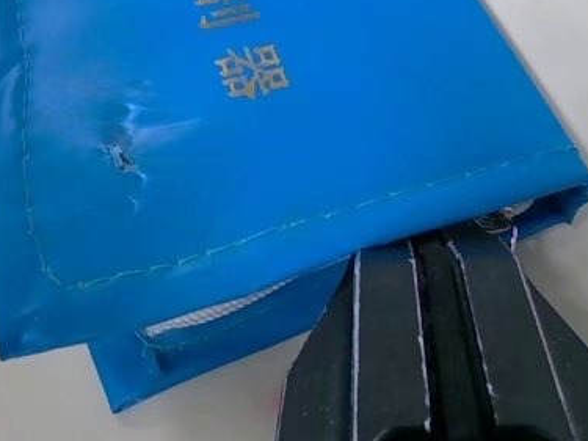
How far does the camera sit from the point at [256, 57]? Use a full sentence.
Measured from the camera, the point at [256, 57] is 4.2 inches away.
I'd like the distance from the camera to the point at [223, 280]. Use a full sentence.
The camera sees the point at [223, 280] at a depth of 3.4 inches.
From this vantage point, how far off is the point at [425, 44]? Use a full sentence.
The z-distance from the camera to the point at [425, 44] is 4.2 inches.
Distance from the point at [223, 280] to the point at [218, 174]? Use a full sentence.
The actual distance between the point at [218, 174] and the point at [223, 280] is close to 0.7 inches.
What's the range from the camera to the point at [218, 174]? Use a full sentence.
Along the camera's viewing axis, the point at [218, 174] is 3.8 inches out.
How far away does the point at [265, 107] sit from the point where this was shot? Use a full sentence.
Relative to the camera, the point at [265, 107] sits at a depth of 4.0 inches.
